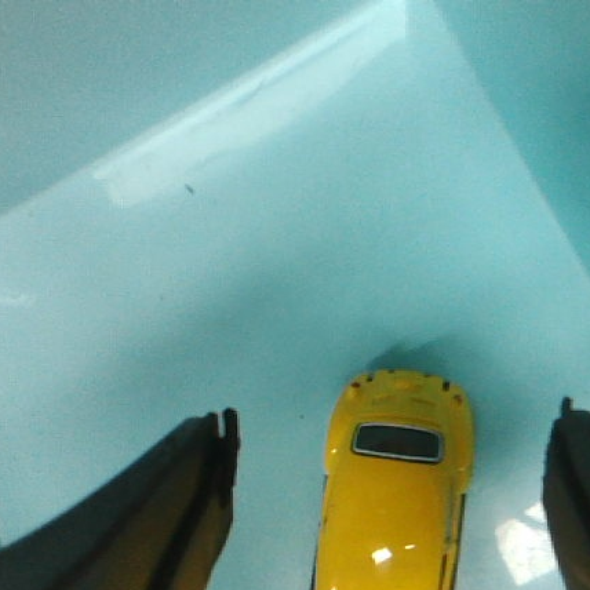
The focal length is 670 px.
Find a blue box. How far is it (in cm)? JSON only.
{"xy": [357, 207], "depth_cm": 23.7}
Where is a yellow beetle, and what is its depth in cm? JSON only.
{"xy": [390, 524], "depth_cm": 19.0}
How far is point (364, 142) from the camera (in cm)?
23.8
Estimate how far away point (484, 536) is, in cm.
22.4
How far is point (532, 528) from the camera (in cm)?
22.2
